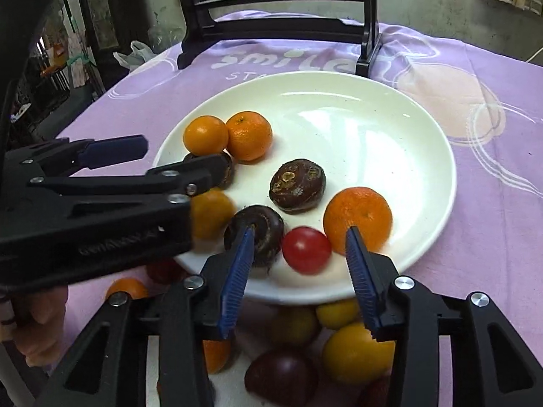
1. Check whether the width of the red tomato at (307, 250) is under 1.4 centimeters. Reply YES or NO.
NO.
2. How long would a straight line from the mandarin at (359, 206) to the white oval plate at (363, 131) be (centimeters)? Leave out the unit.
11.8
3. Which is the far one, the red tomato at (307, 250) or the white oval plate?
white oval plate
